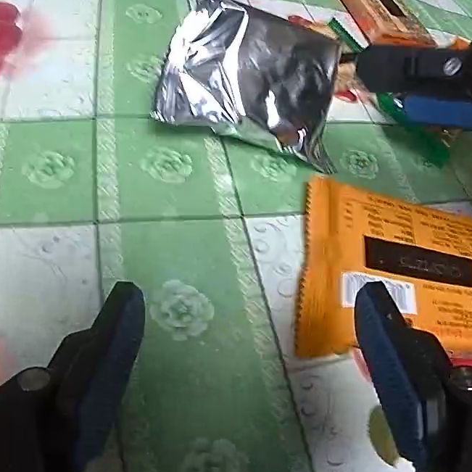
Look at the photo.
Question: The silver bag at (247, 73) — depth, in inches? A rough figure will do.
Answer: 8

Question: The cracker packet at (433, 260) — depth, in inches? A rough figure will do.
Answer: 7

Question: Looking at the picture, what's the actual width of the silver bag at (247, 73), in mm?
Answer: 81

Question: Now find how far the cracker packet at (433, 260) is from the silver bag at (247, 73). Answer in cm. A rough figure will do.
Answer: 12

